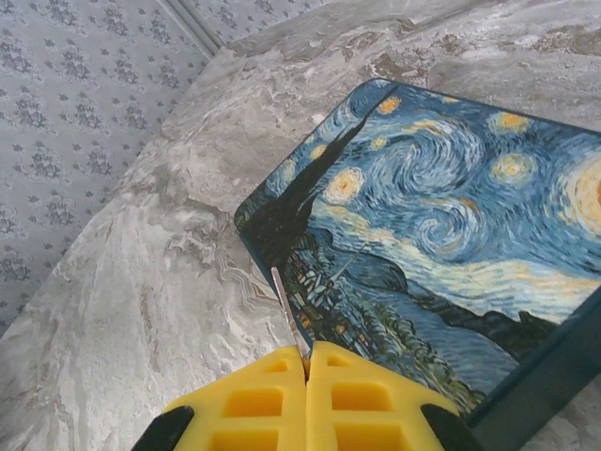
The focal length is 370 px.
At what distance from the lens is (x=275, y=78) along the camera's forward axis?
50.1 centimetres

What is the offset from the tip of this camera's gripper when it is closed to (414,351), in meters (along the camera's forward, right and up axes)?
(0.031, 0.037, -0.008)

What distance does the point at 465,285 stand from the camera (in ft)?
0.417

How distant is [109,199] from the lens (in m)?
0.626

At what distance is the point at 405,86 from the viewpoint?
201mm

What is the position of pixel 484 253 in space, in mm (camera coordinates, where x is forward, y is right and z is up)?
(130, 65, -10)

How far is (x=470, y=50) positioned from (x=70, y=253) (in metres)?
0.625

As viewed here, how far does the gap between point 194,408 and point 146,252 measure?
41.3 cm

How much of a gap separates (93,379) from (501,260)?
0.385 m

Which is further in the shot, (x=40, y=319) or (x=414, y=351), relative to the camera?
(x=40, y=319)

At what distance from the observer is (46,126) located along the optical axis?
0.609 meters

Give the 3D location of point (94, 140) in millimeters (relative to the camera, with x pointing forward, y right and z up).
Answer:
(663, -379, 154)

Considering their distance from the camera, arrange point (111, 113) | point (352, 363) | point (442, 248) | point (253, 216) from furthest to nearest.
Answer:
point (111, 113) > point (253, 216) > point (442, 248) > point (352, 363)

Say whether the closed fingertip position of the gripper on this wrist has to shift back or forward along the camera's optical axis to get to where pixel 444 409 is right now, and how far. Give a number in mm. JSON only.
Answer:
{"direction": "back", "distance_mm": 32}

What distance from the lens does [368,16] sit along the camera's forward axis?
442 mm

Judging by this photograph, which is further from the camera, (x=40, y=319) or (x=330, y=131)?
(x=40, y=319)

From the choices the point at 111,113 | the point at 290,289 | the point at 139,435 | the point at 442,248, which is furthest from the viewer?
the point at 111,113

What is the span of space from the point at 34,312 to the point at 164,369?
1.222ft

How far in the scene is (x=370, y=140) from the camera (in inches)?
7.64

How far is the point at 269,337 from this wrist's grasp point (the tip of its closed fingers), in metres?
0.173

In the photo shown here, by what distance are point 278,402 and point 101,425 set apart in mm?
322

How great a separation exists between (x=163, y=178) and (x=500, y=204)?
1.607 ft

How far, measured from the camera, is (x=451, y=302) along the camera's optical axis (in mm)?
127

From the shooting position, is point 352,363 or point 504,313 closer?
point 352,363

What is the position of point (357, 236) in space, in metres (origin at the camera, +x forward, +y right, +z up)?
(0.166, 0.025, -0.005)

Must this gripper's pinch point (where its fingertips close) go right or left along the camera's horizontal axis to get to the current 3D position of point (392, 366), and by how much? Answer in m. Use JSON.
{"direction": "right", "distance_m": 0.030}

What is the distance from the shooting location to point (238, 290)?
306mm
